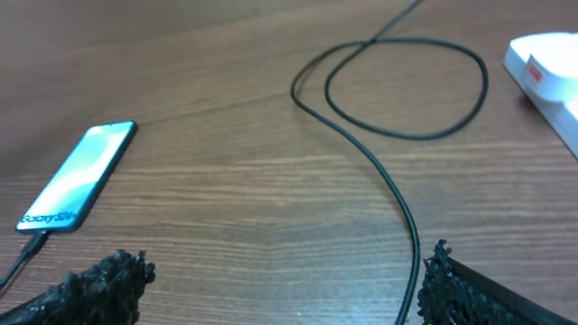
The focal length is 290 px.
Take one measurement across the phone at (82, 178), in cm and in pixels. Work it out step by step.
Actual span ≈ 16.0 cm
Endpoints: (43, 230), (126, 121)
Span in the image = √((126 − 43)² + (230 − 121)²) = 137 px
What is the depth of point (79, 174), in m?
0.34
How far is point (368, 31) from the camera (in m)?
0.43
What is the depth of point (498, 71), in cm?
31.6
